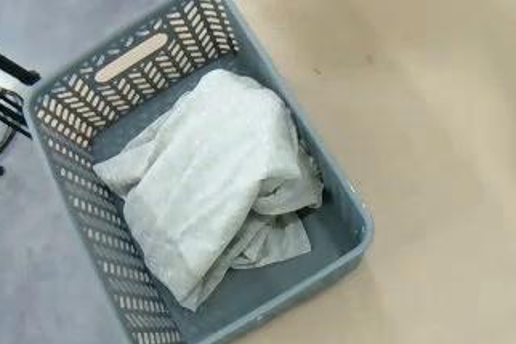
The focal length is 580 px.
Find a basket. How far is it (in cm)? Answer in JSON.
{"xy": [87, 111], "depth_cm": 57.0}
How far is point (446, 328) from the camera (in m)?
0.552
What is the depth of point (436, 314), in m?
0.555
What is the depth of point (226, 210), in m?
0.487
